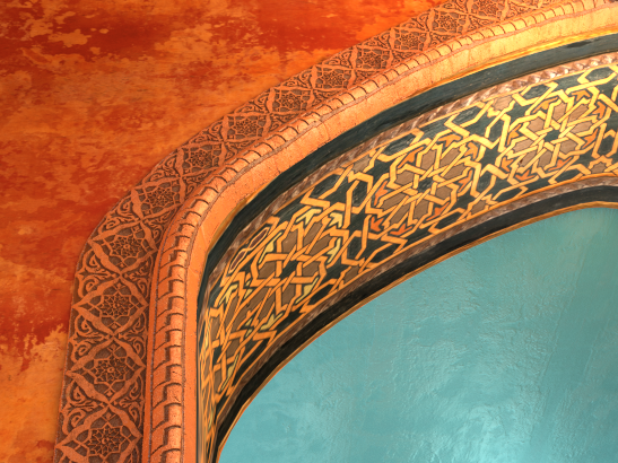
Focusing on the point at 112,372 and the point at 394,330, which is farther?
the point at 394,330

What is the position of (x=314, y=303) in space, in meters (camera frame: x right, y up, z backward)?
(0.04, -0.28, -3.90)

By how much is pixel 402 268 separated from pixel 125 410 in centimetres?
196

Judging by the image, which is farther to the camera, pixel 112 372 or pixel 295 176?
pixel 295 176

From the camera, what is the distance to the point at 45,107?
3.27m

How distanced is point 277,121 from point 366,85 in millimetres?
318

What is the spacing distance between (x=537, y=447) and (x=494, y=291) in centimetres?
183

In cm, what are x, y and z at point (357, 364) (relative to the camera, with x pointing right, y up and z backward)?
(29, -76, -557)

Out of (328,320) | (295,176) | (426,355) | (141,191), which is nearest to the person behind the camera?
(141,191)

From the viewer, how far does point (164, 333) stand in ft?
8.39

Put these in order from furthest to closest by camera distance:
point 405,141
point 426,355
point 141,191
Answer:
point 426,355, point 405,141, point 141,191

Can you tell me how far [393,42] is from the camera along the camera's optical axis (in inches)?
141

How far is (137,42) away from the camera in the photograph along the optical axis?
352 centimetres

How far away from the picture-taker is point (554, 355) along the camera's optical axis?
570cm

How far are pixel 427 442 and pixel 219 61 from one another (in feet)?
11.7

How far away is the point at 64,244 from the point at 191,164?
44 centimetres

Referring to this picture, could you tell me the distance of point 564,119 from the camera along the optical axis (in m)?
4.12

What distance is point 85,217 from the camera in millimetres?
2946

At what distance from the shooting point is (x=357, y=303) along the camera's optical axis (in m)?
4.17

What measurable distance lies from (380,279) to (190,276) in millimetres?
1563

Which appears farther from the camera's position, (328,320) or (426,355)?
(426,355)

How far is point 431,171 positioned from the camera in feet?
12.7

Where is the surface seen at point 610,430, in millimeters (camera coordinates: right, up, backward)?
(2097, -1401, -6442)
